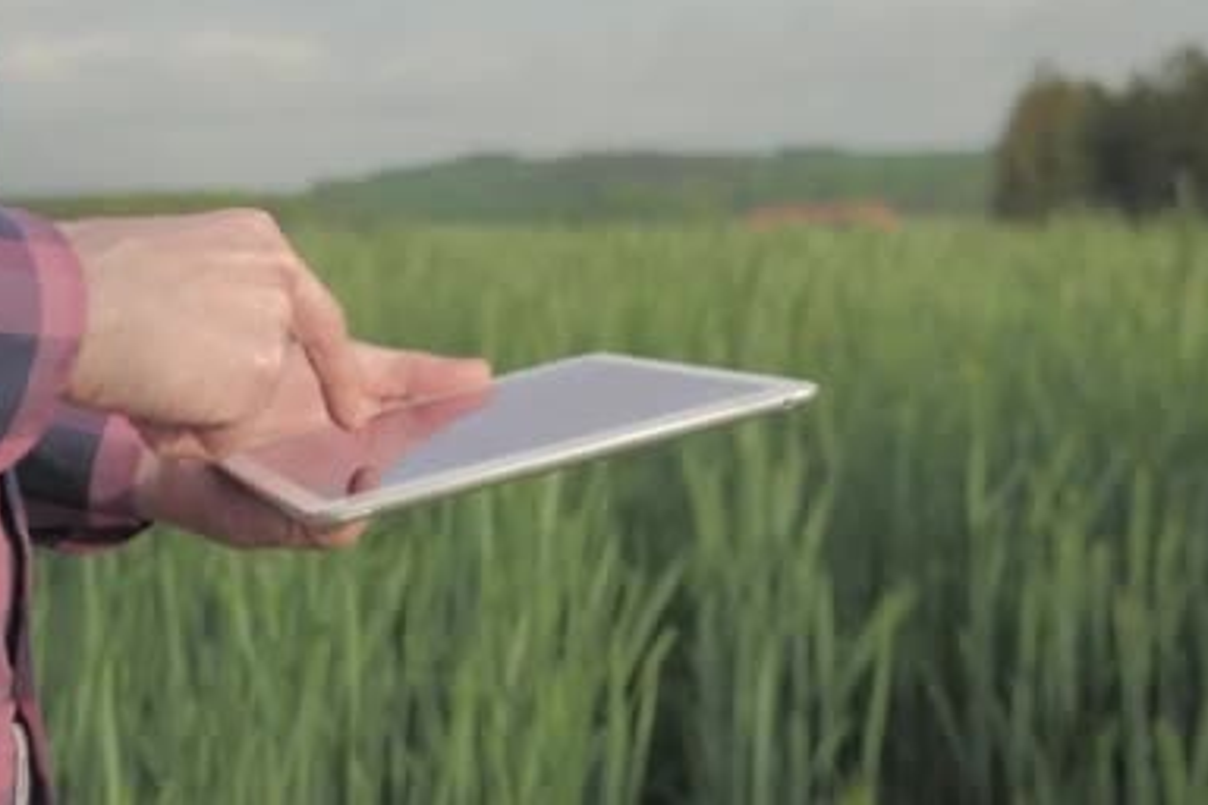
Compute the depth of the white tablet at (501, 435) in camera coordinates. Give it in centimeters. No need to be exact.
About 157 cm.
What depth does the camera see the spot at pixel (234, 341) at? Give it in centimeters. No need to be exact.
About 141 cm.
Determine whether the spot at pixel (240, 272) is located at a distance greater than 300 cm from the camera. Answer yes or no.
No.
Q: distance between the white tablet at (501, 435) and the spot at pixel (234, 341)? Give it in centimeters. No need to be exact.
About 20 cm.
